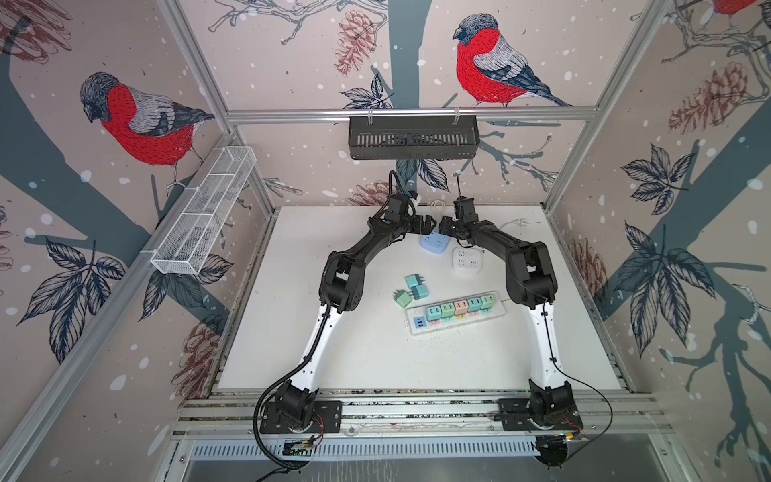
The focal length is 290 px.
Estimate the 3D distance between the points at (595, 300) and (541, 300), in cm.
49.5
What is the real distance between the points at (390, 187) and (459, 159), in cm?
36.7
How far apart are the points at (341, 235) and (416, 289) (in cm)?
39.6
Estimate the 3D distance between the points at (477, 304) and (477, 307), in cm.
1.2
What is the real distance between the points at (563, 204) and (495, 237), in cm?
60.5
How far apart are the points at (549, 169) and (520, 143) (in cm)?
18.2
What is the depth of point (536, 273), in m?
0.663
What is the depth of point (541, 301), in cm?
66.0
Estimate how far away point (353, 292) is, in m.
0.680
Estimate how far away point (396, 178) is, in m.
0.977
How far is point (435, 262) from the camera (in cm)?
106.9
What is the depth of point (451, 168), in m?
1.144
